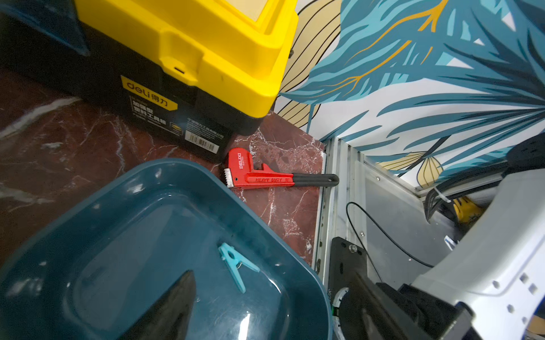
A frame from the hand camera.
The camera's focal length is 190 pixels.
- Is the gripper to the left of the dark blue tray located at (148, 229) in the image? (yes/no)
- no
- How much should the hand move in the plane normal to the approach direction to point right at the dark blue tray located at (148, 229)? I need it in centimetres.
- left: 13.5 cm, down: 6.0 cm
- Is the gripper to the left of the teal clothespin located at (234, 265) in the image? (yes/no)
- no
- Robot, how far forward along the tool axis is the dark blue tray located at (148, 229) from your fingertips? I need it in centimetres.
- 9.4 cm
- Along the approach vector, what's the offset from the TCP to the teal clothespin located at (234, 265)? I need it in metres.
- 0.091 m
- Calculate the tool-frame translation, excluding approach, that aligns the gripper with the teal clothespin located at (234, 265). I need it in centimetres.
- left: 4.4 cm, down: 10.8 cm
